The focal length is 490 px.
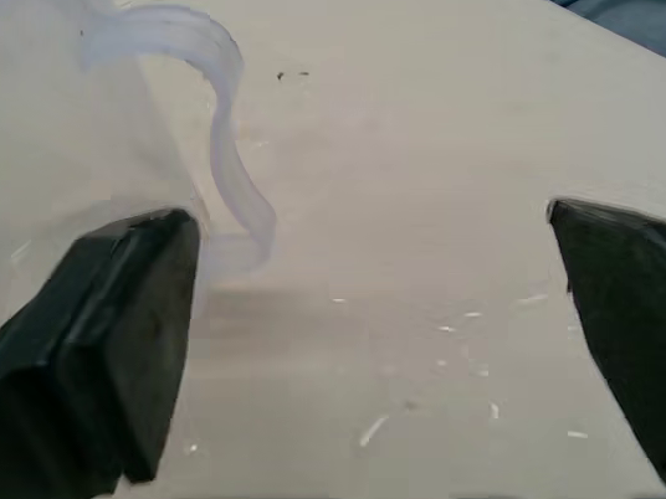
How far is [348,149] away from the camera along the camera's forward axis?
193mm

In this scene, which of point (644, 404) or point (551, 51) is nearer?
point (644, 404)

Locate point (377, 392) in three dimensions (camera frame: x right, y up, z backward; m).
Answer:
(0.013, -0.042, -0.144)

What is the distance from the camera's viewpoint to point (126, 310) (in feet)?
0.202

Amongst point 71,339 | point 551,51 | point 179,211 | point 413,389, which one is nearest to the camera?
point 71,339

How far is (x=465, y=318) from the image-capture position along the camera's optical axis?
6.01 inches

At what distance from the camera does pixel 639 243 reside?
0.072 metres

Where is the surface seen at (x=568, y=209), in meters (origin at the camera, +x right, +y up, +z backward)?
(0.046, 0.008, -0.094)

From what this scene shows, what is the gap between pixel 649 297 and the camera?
70 mm

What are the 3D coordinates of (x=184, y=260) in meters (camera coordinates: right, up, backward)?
(-0.026, -0.002, -0.086)

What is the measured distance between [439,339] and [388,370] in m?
0.019

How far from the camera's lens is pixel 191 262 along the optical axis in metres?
0.091

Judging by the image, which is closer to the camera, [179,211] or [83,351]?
[83,351]

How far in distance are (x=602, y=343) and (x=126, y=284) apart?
0.252 feet

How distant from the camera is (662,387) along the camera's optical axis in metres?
0.068

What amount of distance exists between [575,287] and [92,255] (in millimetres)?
83

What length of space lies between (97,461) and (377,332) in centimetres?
10.1

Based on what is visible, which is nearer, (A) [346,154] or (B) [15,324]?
(B) [15,324]

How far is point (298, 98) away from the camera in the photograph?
20.8cm

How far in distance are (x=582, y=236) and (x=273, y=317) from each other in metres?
0.094

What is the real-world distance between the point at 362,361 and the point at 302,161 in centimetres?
8.1

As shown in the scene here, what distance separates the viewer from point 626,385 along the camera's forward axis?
0.077m

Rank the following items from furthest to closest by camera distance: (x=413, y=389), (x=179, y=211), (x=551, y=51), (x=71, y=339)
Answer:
(x=551, y=51) > (x=413, y=389) > (x=179, y=211) > (x=71, y=339)
